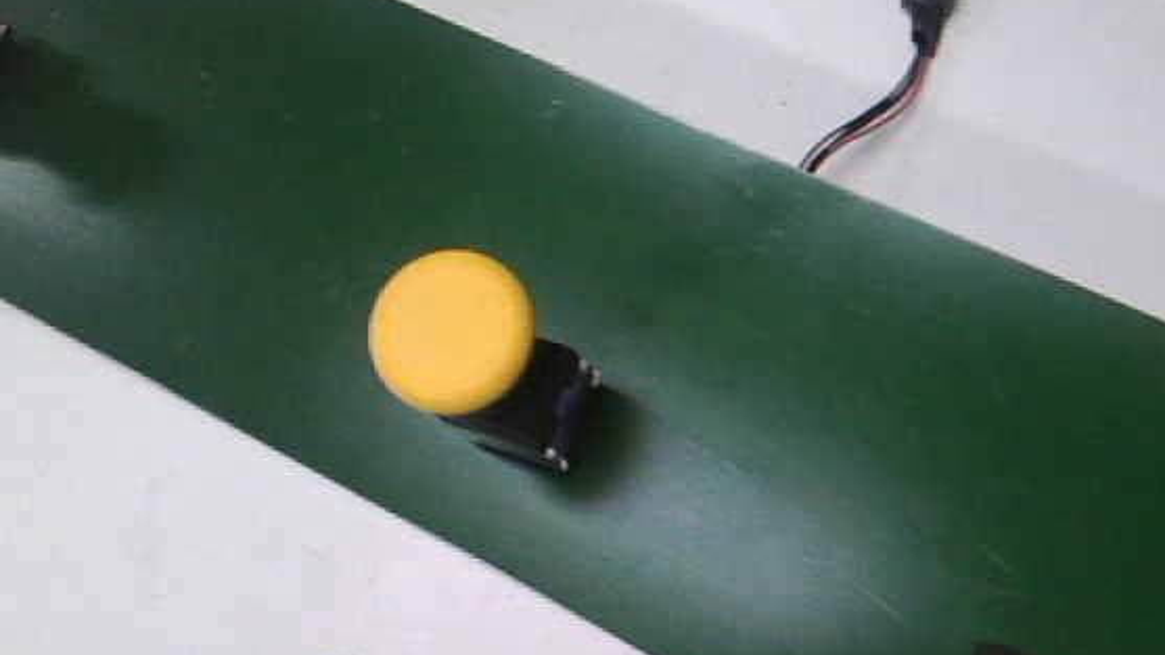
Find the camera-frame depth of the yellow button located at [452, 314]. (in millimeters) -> 218 millimeters, roughly.
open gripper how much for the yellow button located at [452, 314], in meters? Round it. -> 0.04 meters, roughly.
